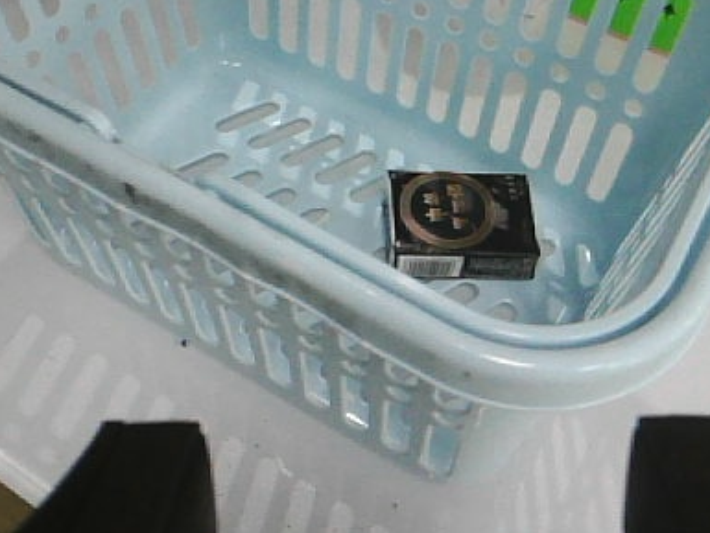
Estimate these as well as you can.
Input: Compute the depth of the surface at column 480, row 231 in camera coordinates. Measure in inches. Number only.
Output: 17.1
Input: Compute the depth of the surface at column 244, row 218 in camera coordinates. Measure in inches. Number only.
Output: 9.9
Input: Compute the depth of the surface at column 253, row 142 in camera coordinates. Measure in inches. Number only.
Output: 19.6
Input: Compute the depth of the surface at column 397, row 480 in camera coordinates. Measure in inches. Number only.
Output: 15.9
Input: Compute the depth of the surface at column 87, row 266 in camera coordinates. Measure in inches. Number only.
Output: 16.6
